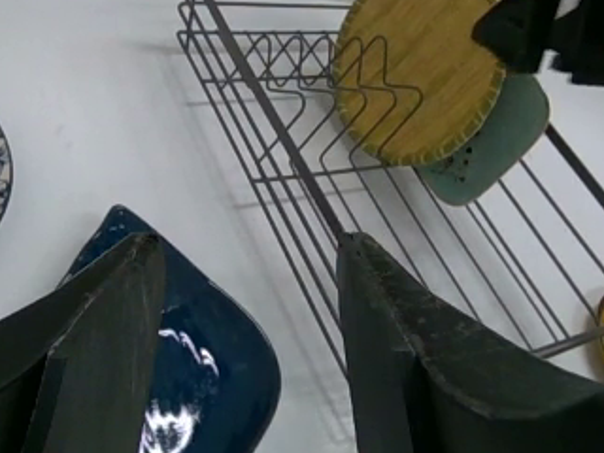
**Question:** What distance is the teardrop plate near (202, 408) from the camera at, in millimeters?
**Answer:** 428

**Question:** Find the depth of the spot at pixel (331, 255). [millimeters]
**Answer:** 576

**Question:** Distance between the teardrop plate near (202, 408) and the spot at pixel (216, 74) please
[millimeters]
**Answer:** 327

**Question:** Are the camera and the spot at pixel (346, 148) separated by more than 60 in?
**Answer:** No

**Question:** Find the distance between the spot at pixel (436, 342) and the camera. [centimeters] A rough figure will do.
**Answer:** 9

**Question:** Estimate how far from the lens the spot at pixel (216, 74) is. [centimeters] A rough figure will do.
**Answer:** 65

